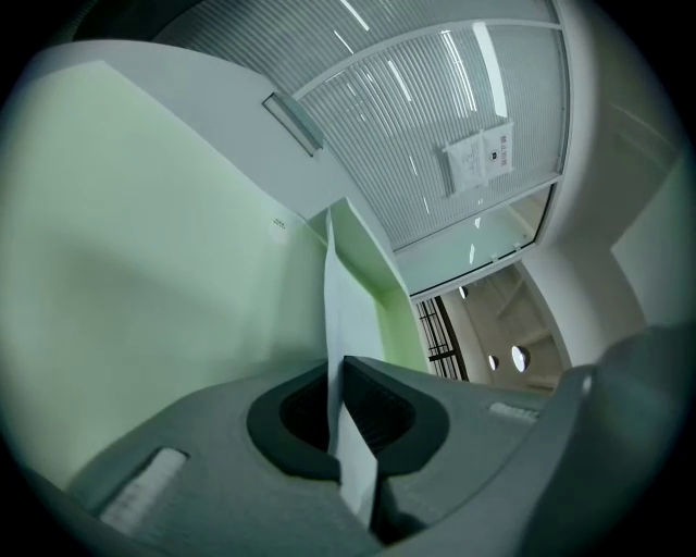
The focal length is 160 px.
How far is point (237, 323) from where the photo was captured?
0.09m

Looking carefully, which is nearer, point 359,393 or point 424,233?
point 359,393

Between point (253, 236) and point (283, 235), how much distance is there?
33 mm

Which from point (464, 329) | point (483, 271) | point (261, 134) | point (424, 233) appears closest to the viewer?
point (261, 134)

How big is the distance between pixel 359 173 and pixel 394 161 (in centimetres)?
18.5

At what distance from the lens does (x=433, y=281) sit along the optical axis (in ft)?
5.57

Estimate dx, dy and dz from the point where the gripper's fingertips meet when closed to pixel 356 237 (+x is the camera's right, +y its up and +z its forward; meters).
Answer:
(0.003, 0.100, 0.082)

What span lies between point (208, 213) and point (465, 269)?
2.05 meters

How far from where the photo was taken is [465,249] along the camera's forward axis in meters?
1.35

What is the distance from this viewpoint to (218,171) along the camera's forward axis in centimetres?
10.0

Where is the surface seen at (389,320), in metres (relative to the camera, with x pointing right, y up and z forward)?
(0.073, -0.075, 0.273)

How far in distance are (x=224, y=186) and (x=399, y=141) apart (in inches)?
32.89

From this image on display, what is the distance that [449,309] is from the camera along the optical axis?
3939mm

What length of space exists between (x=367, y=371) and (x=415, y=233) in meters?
1.17

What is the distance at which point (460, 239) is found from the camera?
1249mm

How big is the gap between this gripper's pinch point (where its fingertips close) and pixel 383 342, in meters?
0.15

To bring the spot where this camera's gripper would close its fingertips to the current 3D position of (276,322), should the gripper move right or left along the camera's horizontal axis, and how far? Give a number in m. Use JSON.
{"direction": "left", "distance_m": 0.058}

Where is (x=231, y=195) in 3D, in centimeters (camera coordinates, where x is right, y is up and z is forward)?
(-9.3, 6.6, 10.7)

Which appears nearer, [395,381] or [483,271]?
[395,381]

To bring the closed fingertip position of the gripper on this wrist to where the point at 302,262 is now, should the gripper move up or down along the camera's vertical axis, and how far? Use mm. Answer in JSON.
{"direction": "up", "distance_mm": 67}

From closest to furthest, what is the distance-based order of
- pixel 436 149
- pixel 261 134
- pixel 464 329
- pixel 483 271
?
pixel 261 134 → pixel 436 149 → pixel 483 271 → pixel 464 329

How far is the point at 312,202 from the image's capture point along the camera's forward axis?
0.807 ft

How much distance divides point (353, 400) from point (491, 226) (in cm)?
172.2

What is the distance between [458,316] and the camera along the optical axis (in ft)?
12.53

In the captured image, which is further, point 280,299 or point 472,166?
point 472,166

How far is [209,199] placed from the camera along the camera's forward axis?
0.293 feet

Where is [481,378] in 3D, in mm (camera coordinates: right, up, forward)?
(3289, -2486, 2982)
